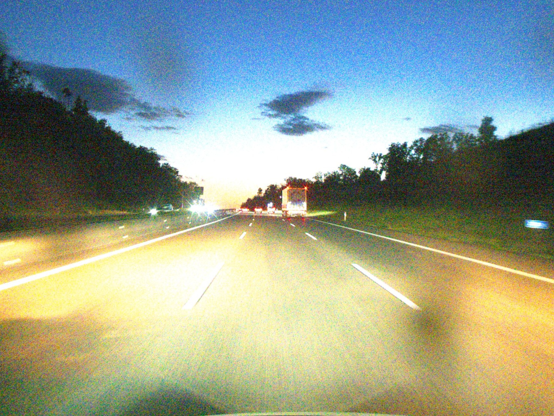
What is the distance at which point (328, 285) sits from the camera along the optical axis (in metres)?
10.5

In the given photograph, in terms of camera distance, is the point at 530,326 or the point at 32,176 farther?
the point at 32,176

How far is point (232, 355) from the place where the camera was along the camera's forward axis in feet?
18.2

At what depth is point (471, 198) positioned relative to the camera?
137 ft

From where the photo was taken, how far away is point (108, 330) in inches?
257

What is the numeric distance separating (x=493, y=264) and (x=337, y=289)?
611 centimetres

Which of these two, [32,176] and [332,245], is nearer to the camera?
[332,245]

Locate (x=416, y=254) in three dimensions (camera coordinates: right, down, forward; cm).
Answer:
(415, 133, 1665)

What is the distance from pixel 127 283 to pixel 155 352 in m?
5.00

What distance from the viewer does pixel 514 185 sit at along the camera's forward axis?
122 feet

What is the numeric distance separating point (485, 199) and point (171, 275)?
3200cm

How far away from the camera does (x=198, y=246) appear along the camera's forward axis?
1901cm

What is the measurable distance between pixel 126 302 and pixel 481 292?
19.6 feet

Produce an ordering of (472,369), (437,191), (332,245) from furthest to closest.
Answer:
(437,191)
(332,245)
(472,369)

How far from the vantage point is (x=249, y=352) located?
566 centimetres

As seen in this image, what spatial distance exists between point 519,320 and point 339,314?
2.37m

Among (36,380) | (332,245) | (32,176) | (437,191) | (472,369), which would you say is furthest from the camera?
(32,176)

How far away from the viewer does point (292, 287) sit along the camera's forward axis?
10157 millimetres

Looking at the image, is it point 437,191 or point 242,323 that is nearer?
point 242,323

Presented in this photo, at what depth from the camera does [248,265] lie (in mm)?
13389

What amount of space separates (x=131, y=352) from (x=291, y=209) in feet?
225

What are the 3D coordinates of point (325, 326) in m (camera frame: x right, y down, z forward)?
(0.59, 1.37, 6.81)

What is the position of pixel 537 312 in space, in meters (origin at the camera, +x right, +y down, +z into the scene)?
(3.67, 1.40, 7.84)
